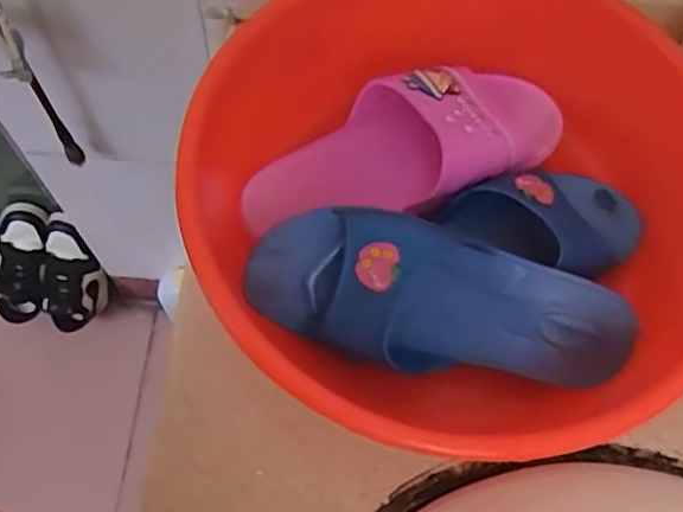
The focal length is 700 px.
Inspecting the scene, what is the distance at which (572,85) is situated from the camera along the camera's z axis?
0.518m

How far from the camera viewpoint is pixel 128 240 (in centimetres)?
106.3

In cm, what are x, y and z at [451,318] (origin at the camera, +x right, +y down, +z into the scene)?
(6.3, 3.6, 40.4)

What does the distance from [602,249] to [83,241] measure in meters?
0.889

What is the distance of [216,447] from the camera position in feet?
1.442

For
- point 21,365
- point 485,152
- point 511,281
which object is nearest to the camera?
point 511,281

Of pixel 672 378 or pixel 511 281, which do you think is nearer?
pixel 672 378

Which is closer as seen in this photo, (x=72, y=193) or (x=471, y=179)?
(x=471, y=179)

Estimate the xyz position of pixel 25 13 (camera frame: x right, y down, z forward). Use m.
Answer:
(-0.278, -0.213, 0.610)

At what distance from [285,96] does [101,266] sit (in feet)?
2.583

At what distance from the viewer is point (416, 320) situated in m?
0.397

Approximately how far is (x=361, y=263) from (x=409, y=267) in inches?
1.06

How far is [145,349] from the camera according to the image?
1242 mm

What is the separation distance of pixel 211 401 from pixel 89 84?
375 mm

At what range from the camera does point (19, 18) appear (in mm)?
618

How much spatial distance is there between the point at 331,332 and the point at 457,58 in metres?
0.239

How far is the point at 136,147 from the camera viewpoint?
0.793 m

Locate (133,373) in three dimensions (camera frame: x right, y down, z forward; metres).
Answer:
(-0.368, 0.208, 1.229)

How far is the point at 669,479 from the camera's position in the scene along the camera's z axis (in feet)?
1.426

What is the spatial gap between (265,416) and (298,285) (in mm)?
91

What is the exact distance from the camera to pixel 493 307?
40.9 cm

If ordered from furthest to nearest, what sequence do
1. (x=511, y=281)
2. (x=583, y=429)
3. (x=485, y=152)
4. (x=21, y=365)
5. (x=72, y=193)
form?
(x=21, y=365) > (x=72, y=193) > (x=485, y=152) > (x=511, y=281) > (x=583, y=429)
